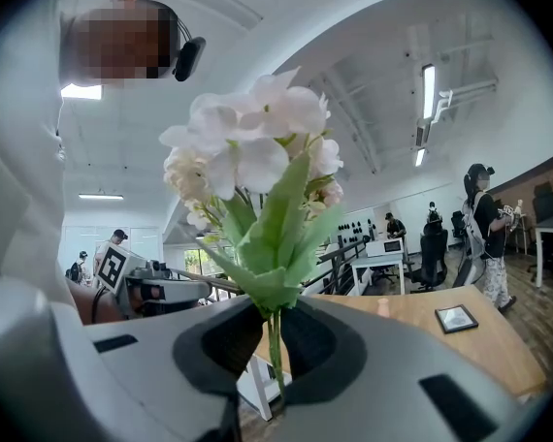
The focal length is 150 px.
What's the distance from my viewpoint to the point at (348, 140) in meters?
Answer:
3.25 m.
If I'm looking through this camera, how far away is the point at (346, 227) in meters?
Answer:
7.23 m.
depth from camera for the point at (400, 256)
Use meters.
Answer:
1.75 m.
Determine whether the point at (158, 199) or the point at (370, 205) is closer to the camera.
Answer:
The point at (158, 199).
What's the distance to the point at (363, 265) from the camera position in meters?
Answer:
1.95 m.
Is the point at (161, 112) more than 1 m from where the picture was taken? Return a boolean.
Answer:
True
